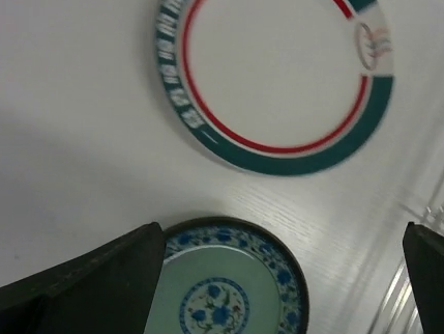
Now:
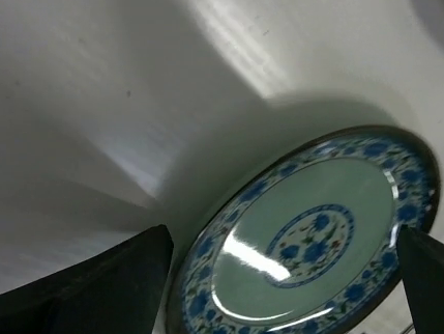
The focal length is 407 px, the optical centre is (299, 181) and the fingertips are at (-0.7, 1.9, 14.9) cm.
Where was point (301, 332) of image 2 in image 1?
out of view
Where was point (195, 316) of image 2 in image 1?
out of view
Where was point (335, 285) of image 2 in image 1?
out of view
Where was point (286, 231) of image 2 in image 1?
[188, 299]
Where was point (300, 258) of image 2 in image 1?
[210, 321]
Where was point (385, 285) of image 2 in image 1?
out of view
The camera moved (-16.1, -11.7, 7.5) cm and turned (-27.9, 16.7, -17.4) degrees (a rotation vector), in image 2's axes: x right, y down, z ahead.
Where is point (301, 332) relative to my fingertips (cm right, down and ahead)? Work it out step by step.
Match in image 1: out of view, so can't triangulate
Estimated depth ≈ 23.4 cm
Right of the camera = (x - centre x) · depth / focal length = (301 - 299) · 23.4 / 407 = 0.1 cm
Down from the camera = (y - centre y) · depth / focal length = (332 - 181) · 23.4 / 407 = 8.7 cm
Offset = (right, down, depth) - fingertips = (0.1, 8.7, 23.4) - (-0.7, 1.9, 14.9) = (0.8, 6.8, 8.5) cm
Would the fingertips close on that exact spot? no
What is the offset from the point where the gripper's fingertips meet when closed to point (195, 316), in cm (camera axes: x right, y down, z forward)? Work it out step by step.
Match in image 1: out of view, so can't triangulate
Estimated depth ≈ 18.0 cm
Right of the camera = (x - centre x) · depth / focal length = (195 - 299) · 18.0 / 407 = -4.6 cm
Down from the camera = (y - centre y) · depth / focal length = (316 - 181) · 18.0 / 407 = 6.0 cm
Offset = (right, down, depth) - fingertips = (-4.6, 6.0, 18.0) - (-0.7, 1.9, 14.9) = (-3.9, 4.1, 3.1) cm
Would the fingertips close on that exact spot? no
